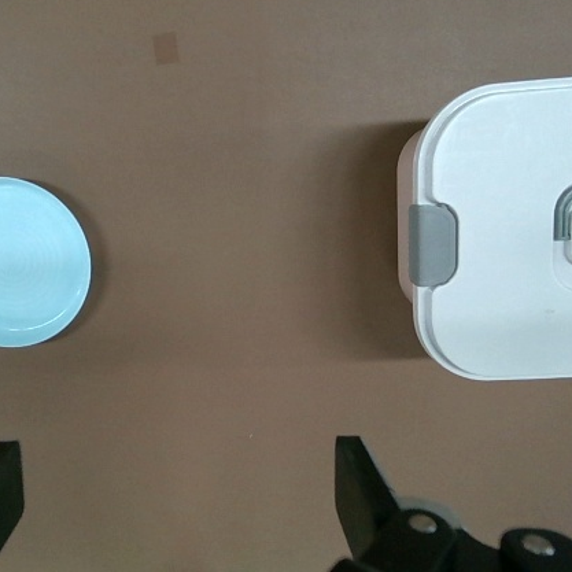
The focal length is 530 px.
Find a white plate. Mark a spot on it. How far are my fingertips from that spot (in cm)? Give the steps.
Where the fingertips would meet: pixel (182, 449), depth ≈ 16.4 cm
White plate: pixel (6, 266), depth ≈ 58.1 cm
Ahead = object depth - fingertip depth = 58.1 - 16.4 = 41.7 cm
Right of the fingertips ≈ -21.9 cm
Down from the fingertips ≈ -4.2 cm
Total distance = √(ahead² + right² + down²) = √(41.7² + (-21.9)² + (-4.2)²) = 47.3 cm
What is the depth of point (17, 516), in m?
0.144
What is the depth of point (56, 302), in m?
0.584
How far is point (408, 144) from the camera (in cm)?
49.3
